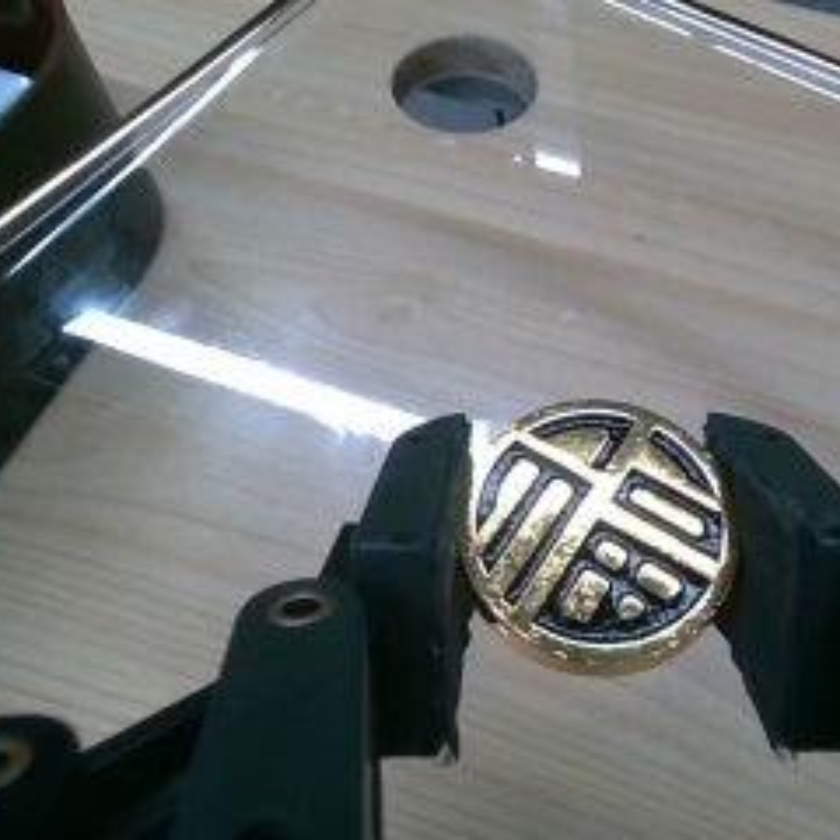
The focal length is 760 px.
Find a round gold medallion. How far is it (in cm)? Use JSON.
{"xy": [600, 561], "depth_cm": 8.6}
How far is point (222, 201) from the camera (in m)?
0.233
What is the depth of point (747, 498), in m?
0.085
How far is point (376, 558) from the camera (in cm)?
7.2
